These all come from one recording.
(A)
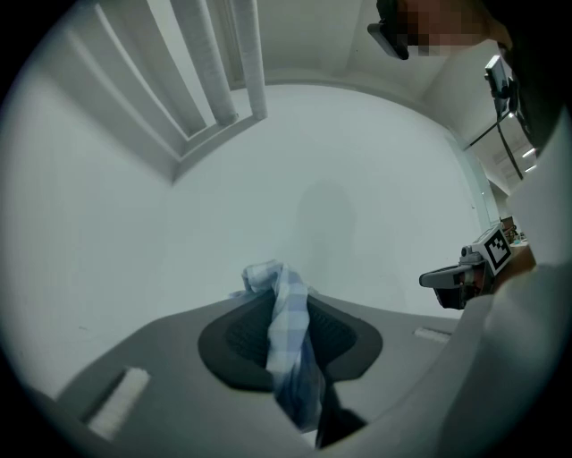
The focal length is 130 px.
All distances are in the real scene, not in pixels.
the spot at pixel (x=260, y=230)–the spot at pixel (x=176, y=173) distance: 658 mm
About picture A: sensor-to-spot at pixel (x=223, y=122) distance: 706 mm
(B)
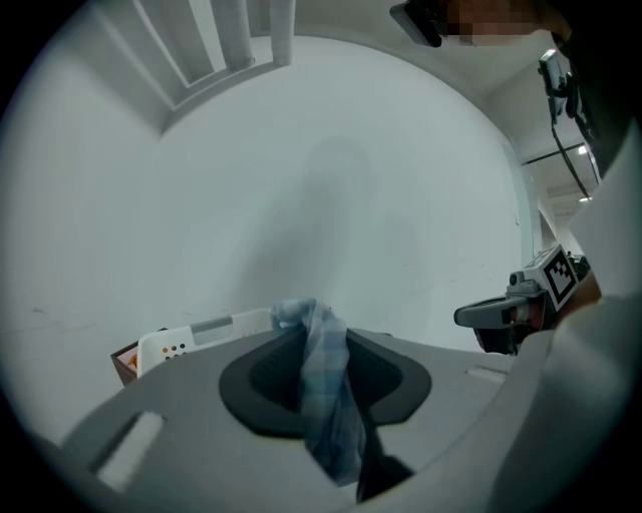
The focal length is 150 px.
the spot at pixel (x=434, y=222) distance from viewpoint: 524 mm
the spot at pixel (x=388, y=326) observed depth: 498 mm
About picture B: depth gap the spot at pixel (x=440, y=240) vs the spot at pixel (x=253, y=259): 91 mm
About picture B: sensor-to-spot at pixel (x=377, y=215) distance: 490 mm
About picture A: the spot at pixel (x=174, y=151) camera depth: 620 mm
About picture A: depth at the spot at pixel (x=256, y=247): 547 mm
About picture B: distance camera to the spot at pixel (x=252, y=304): 434 mm
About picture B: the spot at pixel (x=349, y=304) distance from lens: 478 mm
